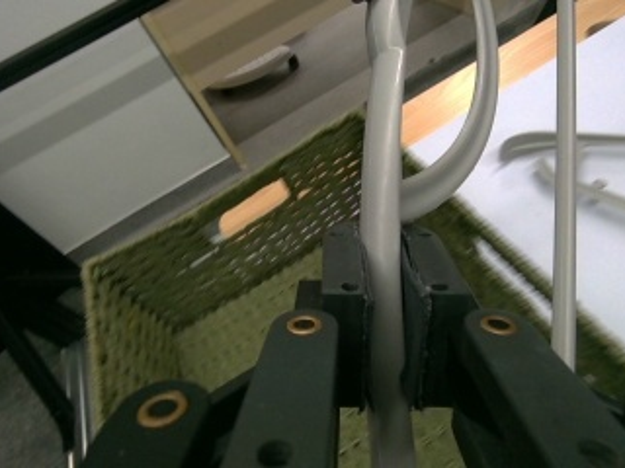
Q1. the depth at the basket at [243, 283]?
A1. About 411 millimetres.

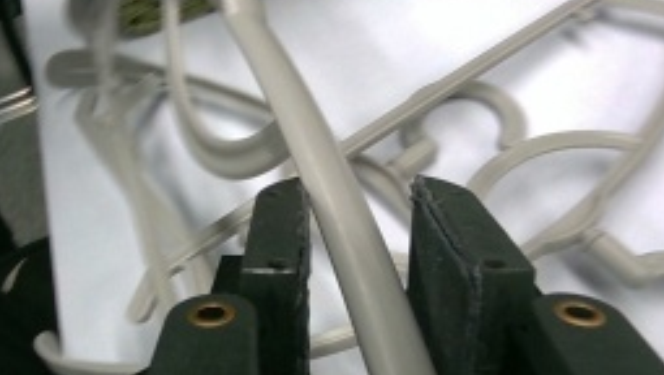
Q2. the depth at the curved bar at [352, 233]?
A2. About 102 millimetres.

